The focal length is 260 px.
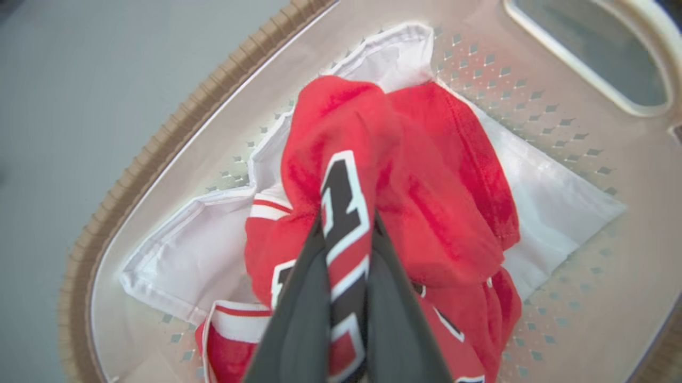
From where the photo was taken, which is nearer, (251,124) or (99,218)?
(99,218)

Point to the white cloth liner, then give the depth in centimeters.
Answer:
(181, 256), 15.0 centimeters

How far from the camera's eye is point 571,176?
172mm

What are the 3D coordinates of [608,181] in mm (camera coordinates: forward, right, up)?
(154, 165, 0)

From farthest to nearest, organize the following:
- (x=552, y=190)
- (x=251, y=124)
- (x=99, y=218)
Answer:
(x=552, y=190) > (x=251, y=124) > (x=99, y=218)

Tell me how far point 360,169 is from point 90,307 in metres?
0.145

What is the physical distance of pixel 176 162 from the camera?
0.415ft

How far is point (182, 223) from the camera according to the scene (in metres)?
0.148

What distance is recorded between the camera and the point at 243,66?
0.121 meters

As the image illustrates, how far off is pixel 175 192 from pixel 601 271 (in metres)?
0.247

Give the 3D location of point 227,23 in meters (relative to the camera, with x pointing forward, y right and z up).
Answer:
(0.282, -0.127, 0.177)

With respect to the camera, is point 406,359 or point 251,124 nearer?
point 406,359

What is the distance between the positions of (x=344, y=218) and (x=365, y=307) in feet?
0.076

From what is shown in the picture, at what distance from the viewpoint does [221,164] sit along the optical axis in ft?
0.493

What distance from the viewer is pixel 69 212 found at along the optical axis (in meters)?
0.268

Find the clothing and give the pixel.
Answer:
[426,212]

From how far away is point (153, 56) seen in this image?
0.921 ft

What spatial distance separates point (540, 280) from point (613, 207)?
65 millimetres

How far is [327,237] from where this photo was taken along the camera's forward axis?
2.82 inches
